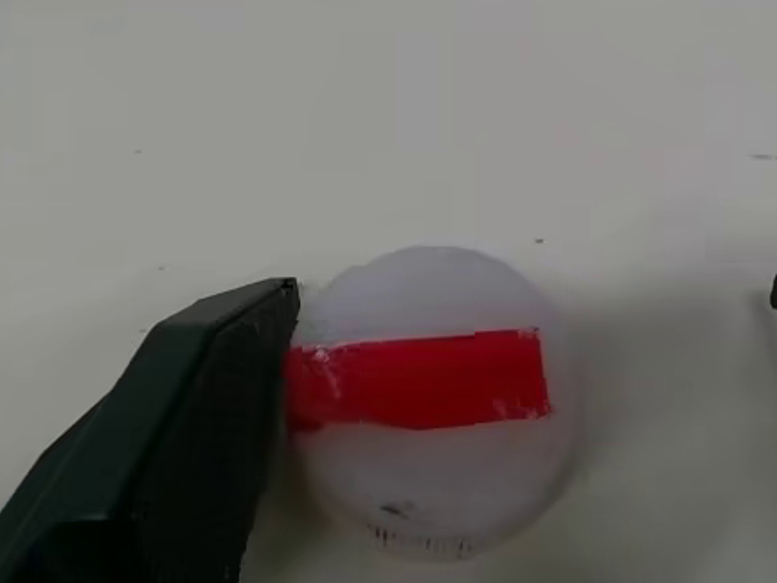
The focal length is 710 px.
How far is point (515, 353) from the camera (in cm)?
8.5
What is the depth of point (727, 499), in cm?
9.2
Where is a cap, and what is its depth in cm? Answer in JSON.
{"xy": [423, 398], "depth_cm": 8.2}
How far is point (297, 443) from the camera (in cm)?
8.4
